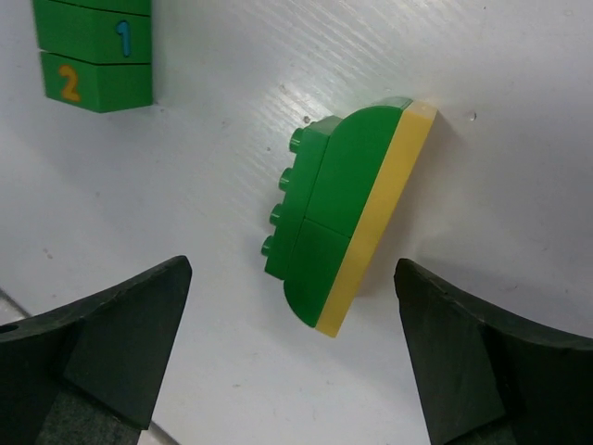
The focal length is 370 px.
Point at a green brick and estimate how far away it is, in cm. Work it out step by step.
Pixel: (106, 88)
Opposite edges: (92, 110), (98, 65)
Size in the image = √((98 - 92)² + (110 - 65)²) = 45 px
Actual size ≈ 1.8 cm
Depth = focal length · actual size / size in the image = 370 · 1.8 / 45 = 14.8 cm
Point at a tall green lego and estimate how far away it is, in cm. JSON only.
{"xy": [95, 42], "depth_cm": 13.8}
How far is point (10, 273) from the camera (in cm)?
28.7
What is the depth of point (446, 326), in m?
0.094
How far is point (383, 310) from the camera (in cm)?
17.2
